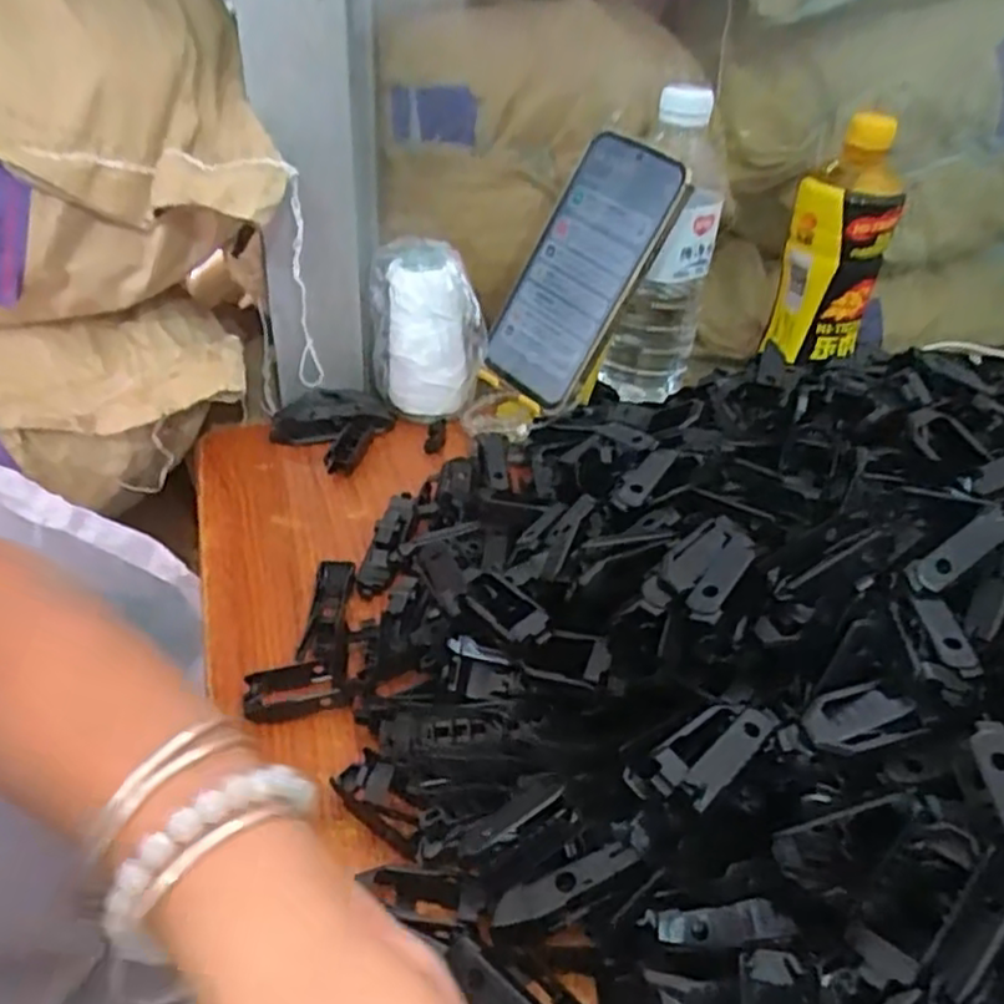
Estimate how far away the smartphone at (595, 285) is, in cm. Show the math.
Edges: (652, 147), (518, 393)
True span across the line of sight ≈ 17.9 cm
Apparent span = √((652 − 518)² + (393 − 147)²) = 280 px
Focal length ≈ 840 px
Distance = focal length × true span ÷ apparent span = 840 × 17.9 ÷ 280 = 53.7 cm
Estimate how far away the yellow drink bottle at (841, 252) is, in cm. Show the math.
Edges: (881, 111), (793, 363)
True span across the line of sight ≈ 19.1 cm
Apparent span = √((881 − 793)² + (363 − 111)²) = 267 px
Distance = focal length × true span ÷ apparent span = 840 × 19.1 ÷ 267 = 60.1 cm
